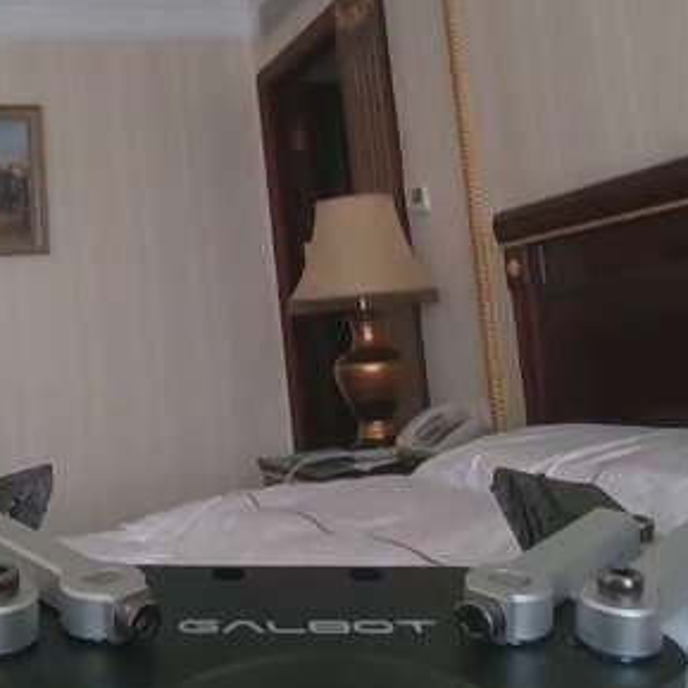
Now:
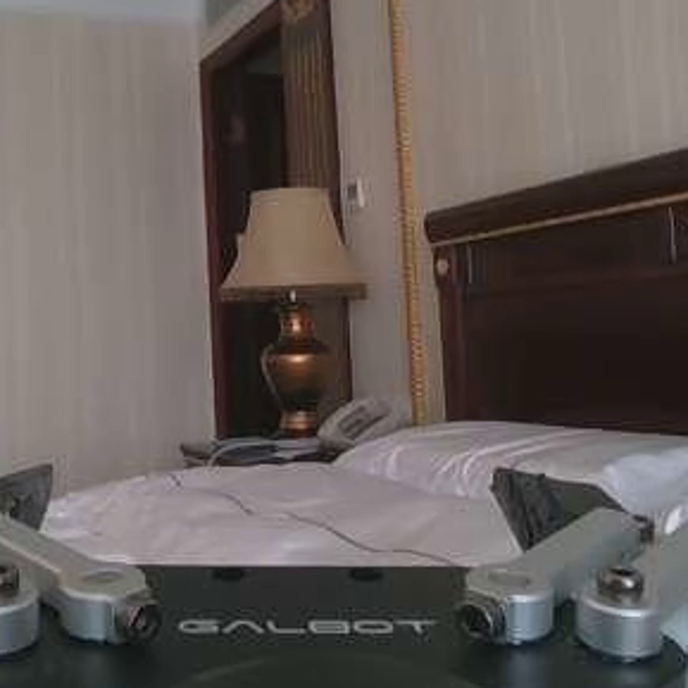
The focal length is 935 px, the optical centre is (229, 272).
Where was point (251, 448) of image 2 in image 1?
[328, 460]
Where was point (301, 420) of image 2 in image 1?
[378, 429]
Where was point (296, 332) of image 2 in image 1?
[368, 340]
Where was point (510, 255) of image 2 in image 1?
[584, 253]
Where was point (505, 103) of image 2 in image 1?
[570, 97]
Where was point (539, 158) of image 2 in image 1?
[608, 151]
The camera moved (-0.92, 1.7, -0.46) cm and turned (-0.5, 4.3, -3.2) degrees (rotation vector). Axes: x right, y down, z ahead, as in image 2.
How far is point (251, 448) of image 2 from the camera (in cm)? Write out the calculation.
Match in image 1: (328, 460)
Lens distortion: small
Without the rotation = (328, 460) rotated by (0.5, -4.3, 3.2) degrees = (247, 454)
Parallax in y = 454 - 448 = 6 px, too small to triangulate
Estimated depth ≈ 250.4 cm
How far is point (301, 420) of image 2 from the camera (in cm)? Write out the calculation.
Match in image 1: (378, 429)
Lens distortion: small
Without the rotation = (378, 429) rotated by (0.5, -4.3, 3.2) degrees = (298, 425)
Parallax in y = 425 - 420 = 5 px, too small to triangulate
Estimated depth ≈ 271.6 cm
